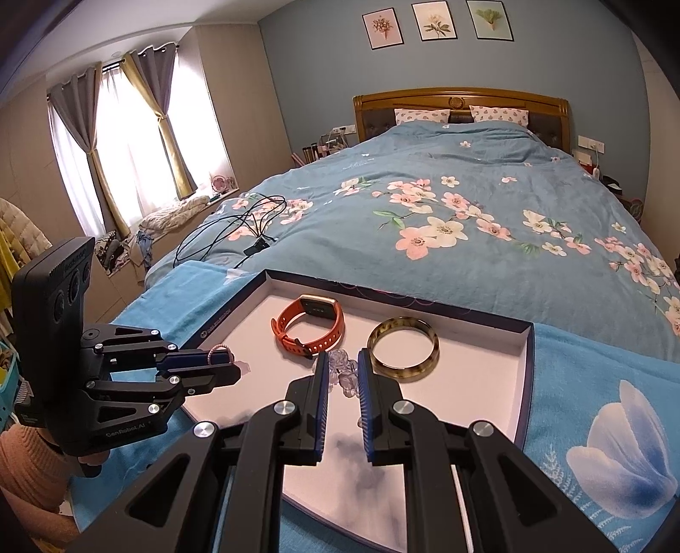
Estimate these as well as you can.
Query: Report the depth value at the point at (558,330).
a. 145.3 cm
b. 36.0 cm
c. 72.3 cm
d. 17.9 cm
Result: d
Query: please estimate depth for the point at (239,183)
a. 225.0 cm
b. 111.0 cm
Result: a
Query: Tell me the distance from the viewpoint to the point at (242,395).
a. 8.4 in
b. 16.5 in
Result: a
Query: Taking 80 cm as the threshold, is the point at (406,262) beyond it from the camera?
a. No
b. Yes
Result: a
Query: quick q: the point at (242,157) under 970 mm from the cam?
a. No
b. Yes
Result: a
